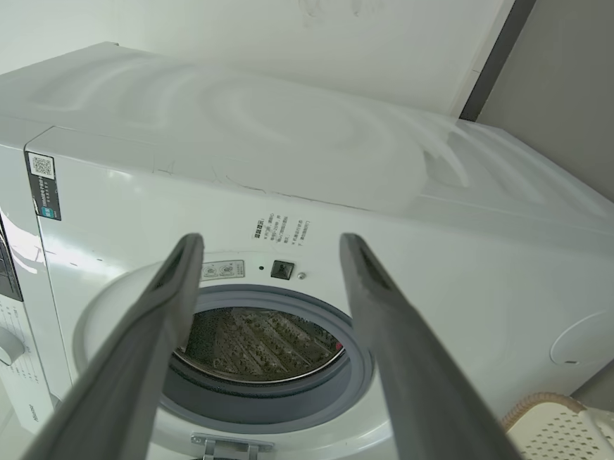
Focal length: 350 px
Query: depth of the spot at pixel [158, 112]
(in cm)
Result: 38.9 cm.
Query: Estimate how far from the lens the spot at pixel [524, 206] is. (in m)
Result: About 0.427 m.
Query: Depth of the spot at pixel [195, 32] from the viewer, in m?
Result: Maybe 0.747 m.
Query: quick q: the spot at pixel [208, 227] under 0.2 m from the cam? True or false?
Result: false
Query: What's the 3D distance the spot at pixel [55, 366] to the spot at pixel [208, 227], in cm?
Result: Approximately 33.9 cm.
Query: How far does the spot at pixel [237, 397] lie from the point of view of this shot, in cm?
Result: Approximately 61.1 cm.
